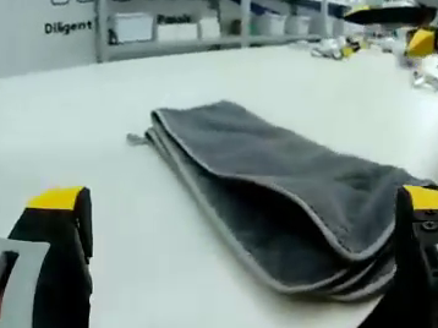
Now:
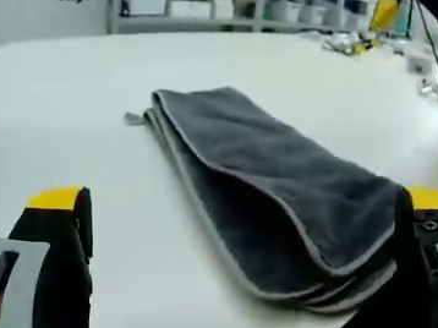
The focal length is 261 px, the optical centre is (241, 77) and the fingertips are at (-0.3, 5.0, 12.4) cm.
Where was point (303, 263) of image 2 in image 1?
[323, 252]
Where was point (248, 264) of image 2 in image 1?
[267, 261]
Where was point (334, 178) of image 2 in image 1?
[340, 171]
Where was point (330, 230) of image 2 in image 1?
[345, 218]
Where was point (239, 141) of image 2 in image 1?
[243, 148]
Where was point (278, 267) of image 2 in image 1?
[297, 259]
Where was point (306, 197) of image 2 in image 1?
[316, 191]
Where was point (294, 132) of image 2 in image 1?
[294, 135]
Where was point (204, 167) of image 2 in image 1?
[212, 175]
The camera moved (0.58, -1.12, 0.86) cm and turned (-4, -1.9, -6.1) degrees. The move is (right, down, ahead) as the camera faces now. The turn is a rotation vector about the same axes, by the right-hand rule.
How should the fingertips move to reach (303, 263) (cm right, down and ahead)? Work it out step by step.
Same point in image 1: (323, 252)
Lens distortion: too large to triangulate
Depth ~ 14.6 cm
Right of the camera ~ 4.4 cm
Down from the camera ~ 13.2 cm
Offset = (right, down, depth) - fingertips = (4.4, 13.2, 14.6) - (-0.3, 5.0, 12.4) = (4.7, 8.2, 2.2) cm
Would the fingertips close on that exact spot? no
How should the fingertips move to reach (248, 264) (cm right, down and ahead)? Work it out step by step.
Same point in image 1: (267, 261)
Lens distortion: too large to triangulate
Depth ~ 15.0 cm
Right of the camera ~ 0.6 cm
Down from the camera ~ 13.3 cm
Offset = (right, down, depth) - fingertips = (0.6, 13.3, 15.0) - (-0.3, 5.0, 12.4) = (0.9, 8.3, 2.6) cm
Would the fingertips close on that exact spot? no
